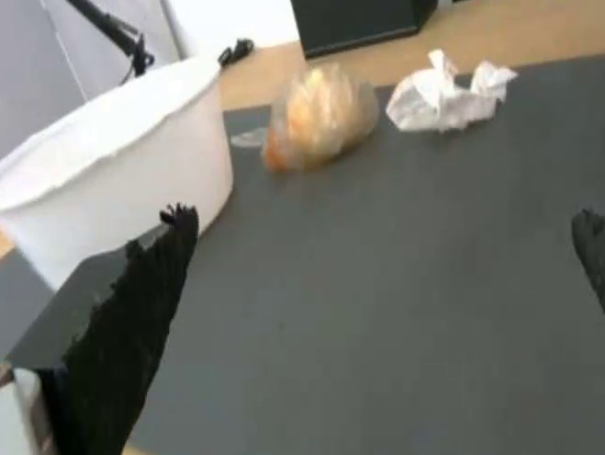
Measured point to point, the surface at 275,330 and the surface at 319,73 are 22.1 cm apart.
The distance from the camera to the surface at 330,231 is 32.9 cm.
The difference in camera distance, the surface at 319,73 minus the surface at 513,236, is 16.9 cm.
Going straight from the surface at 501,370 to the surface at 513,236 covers 8.0 cm.
